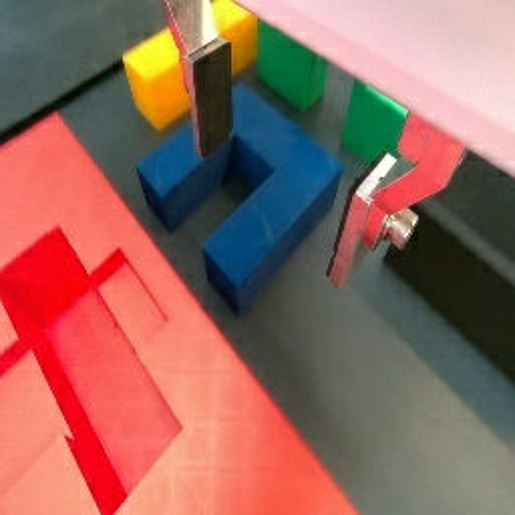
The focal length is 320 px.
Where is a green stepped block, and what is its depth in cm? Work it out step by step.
Pixel: (286, 67)
Edge pixels: (258, 50), (322, 91)
Size in the image = sqrt((322 - 258)**2 + (91 - 50)**2) = 76 px
Actual size ~ 6.5 cm
Distance = focal length * actual size / size in the image = 320 * 6.5 / 76 = 27.4 cm
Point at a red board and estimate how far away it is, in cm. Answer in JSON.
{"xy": [153, 409], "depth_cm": 16.5}
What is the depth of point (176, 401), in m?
0.124
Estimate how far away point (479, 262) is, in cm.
16.2
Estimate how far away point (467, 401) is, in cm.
17.7
